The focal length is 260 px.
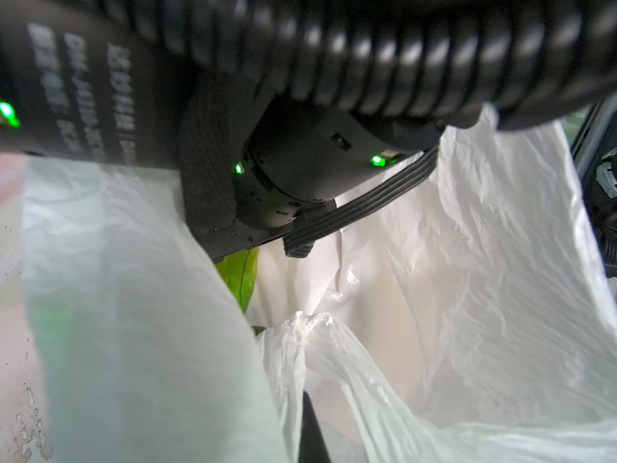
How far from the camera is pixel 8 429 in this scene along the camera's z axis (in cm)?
20.6

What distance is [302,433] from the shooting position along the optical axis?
2.61 inches

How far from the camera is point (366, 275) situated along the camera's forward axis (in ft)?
0.737

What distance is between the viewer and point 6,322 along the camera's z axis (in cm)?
23.9

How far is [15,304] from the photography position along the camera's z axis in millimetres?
246

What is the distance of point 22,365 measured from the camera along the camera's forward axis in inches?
8.86

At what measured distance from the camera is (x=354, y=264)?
0.230 m

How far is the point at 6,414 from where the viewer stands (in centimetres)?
21.0

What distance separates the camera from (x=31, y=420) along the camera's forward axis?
209mm
